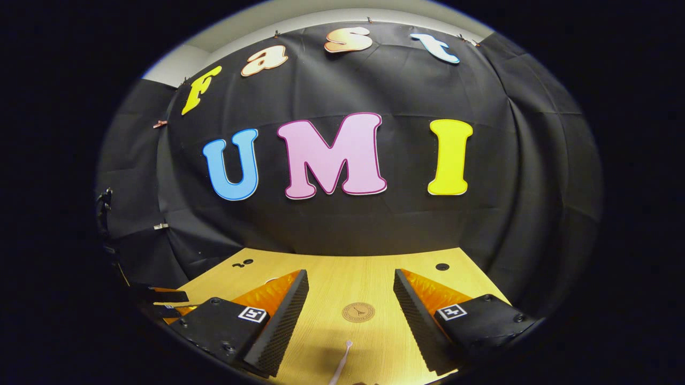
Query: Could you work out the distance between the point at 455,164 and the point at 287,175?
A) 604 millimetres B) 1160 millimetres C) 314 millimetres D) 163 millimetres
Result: A
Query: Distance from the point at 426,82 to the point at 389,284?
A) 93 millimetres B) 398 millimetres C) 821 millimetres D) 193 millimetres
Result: C
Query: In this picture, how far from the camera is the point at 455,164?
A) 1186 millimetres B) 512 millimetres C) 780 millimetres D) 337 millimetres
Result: B
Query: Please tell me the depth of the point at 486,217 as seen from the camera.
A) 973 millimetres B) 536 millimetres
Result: B
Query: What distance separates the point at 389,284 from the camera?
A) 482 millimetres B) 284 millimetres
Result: A
